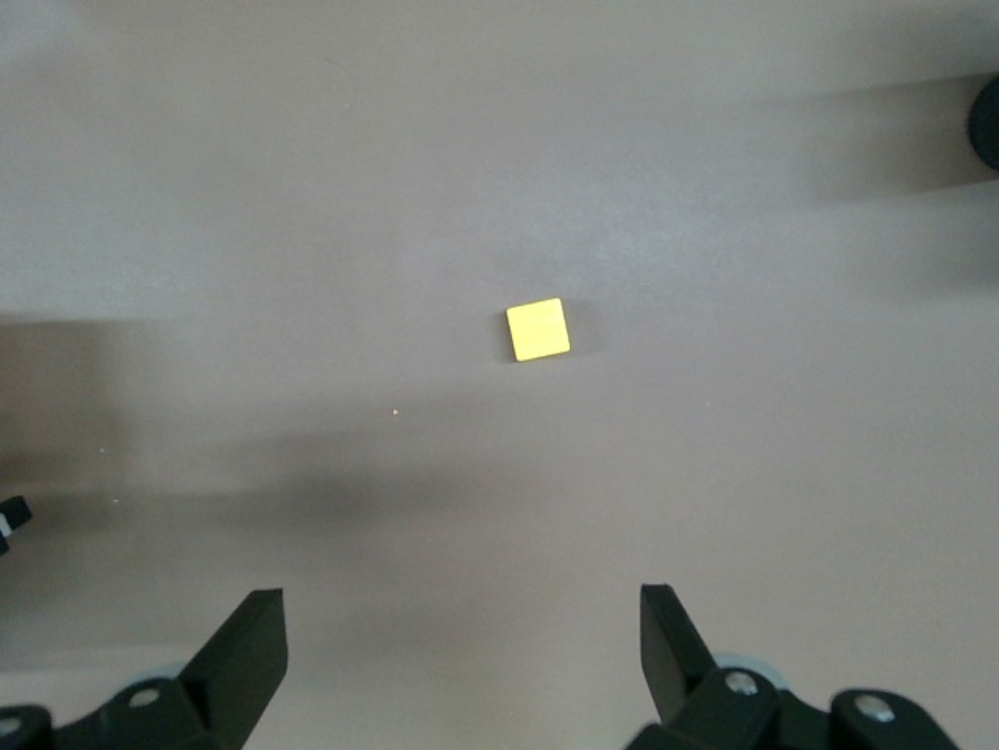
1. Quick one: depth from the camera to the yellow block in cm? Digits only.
56
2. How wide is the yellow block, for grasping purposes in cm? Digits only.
5
